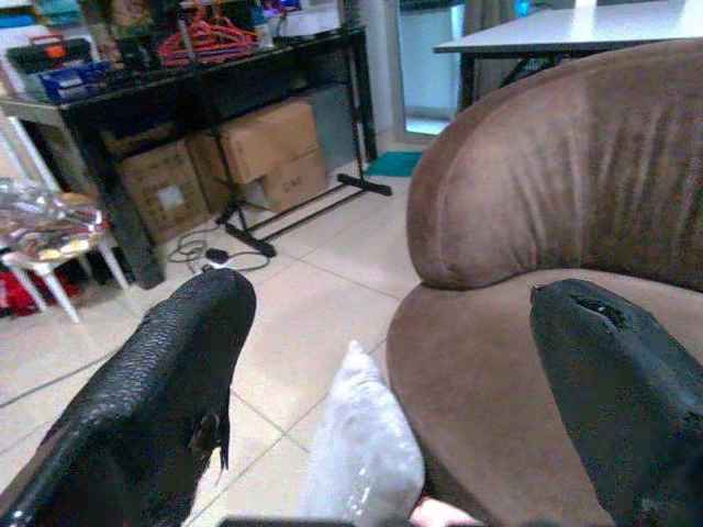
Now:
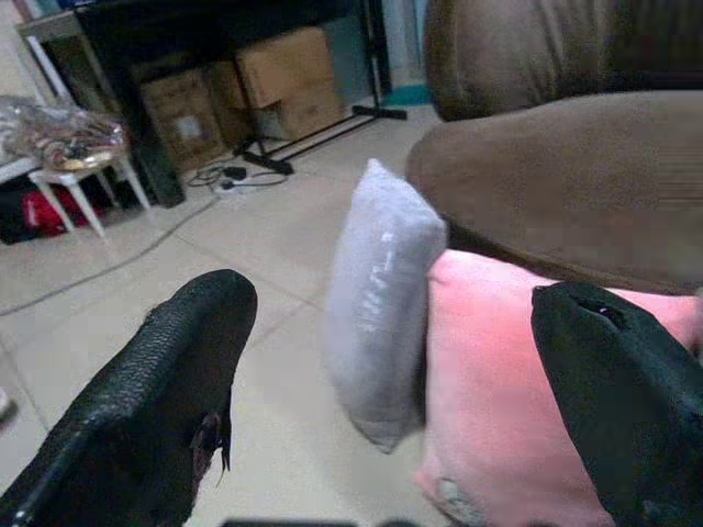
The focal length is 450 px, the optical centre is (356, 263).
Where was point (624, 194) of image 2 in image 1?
hidden
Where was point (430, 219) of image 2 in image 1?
[409, 460]
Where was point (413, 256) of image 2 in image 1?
[392, 495]
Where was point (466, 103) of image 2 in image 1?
[448, 279]
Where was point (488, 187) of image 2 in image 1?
[468, 424]
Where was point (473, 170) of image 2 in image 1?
[454, 395]
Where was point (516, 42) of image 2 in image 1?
[499, 226]
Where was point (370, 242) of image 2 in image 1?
[350, 464]
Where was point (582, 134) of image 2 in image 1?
hidden
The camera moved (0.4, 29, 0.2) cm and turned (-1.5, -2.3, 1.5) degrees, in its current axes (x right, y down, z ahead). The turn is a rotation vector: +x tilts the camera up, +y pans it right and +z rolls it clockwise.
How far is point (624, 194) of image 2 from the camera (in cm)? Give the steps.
Same point in image 1: hidden, so can't triangulate
Estimated depth ~ 48.3 cm
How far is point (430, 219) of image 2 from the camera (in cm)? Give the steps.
Same point in image 1: (409, 460)
Lens distortion: small
Without the rotation = (409, 460) rotated by (1.5, 2.3, -1.5) degrees = (432, 446)
Disparity in y = 446 - 219 = 227 px
Pixels from centre = 446 - 263 = 183 px
Depth = (focal length * move down - pixels from centre * move ahead) / disparity = (450 * 29 - 183 * 0.2) / 227 = (13050 - 36.6) / 227 = 13013.4 / 227 = 57.3 cm
